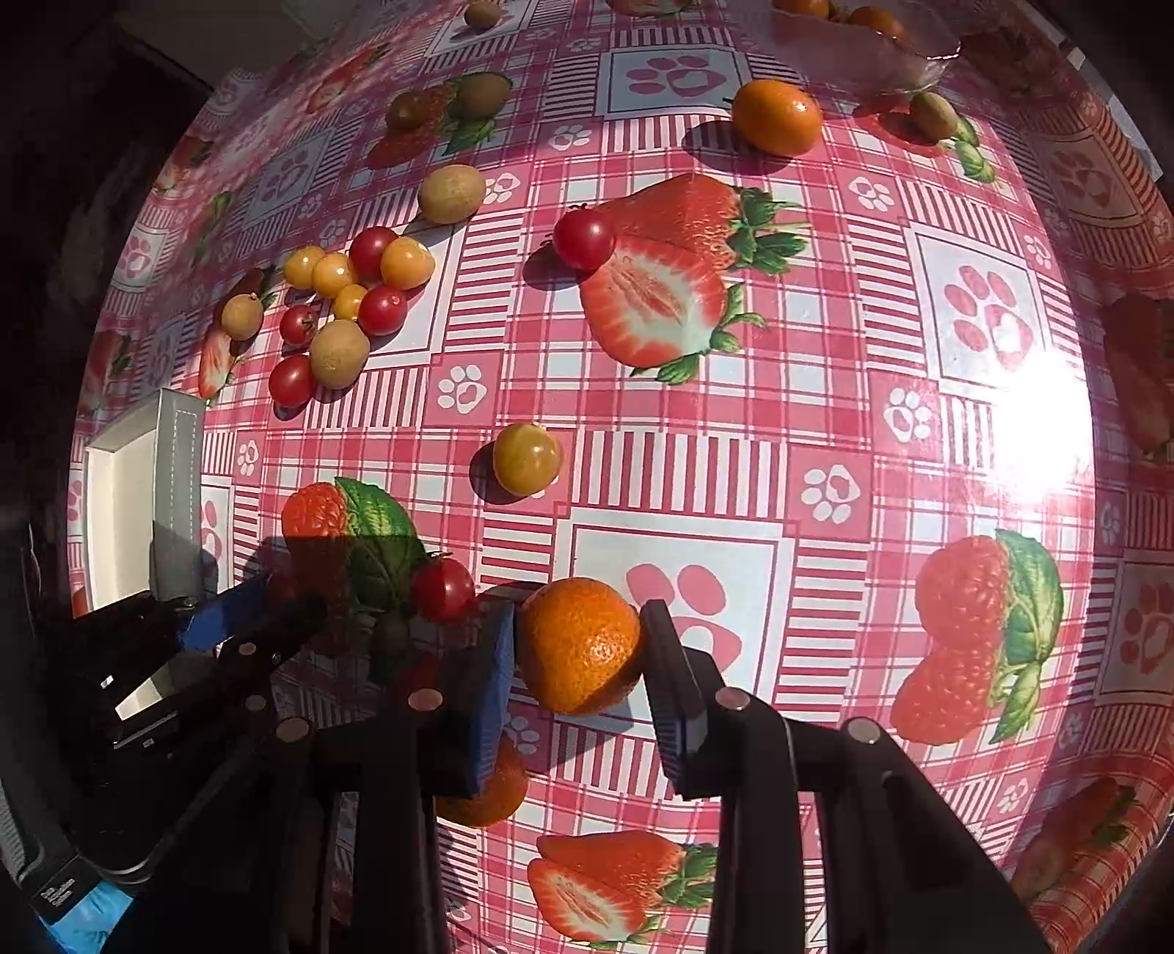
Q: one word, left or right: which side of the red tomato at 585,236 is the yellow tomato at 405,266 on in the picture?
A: Left
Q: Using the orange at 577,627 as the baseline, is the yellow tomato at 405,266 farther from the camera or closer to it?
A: Farther
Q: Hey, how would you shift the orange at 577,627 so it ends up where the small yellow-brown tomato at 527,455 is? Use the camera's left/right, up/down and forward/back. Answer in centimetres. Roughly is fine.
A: Left: 1 centimetre; up: 4 centimetres; forward: 3 centimetres
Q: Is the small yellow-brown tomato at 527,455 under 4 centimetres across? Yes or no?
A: Yes
